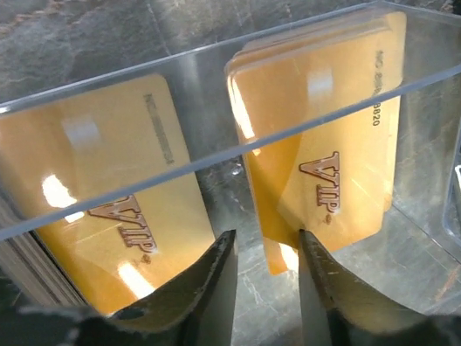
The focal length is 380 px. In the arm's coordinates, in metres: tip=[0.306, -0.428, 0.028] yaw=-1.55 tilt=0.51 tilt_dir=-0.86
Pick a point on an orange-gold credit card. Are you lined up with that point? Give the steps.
Orange-gold credit card: at (95, 141)
Where the gripper would land: (267, 238)
Error right in the picture: about -0.051 m
Error up in the picture: about 0.052 m
Picture right, in the arm's axes = (cos(yaw), sin(yaw)) = (cos(-1.55), sin(-1.55)) = (0.021, -1.000)
Picture up, in the arm's axes = (-sin(yaw), cos(yaw)) = (1.000, 0.021)
Move = error right * picture right + error up * picture up = -0.051 * (0.021, -1.000) + 0.052 * (1.000, 0.021) = (0.051, 0.052) m
Target = tip + move = (0.306, -0.428) + (0.051, 0.052) = (0.357, -0.376) m
Length of the move = sqrt(0.051^2 + 0.052^2) = 0.073 m
Lined up (within 0.02 m)? 0.073 >= 0.02, so no
